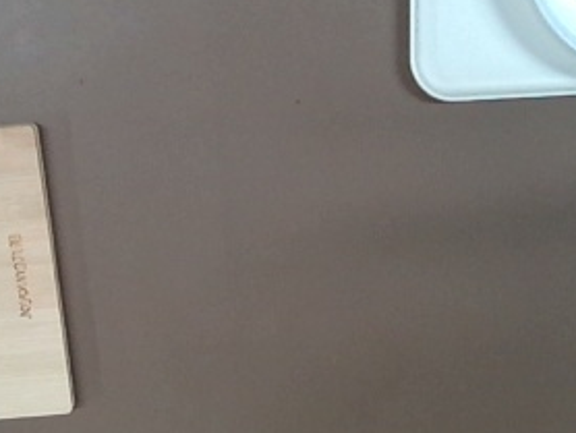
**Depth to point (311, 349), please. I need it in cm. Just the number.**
67.0

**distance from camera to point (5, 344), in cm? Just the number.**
63.0

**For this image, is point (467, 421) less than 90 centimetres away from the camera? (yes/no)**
Yes

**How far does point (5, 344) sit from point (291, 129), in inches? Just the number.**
11.3

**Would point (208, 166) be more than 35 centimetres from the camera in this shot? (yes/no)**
Yes

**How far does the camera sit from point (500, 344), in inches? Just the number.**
27.0

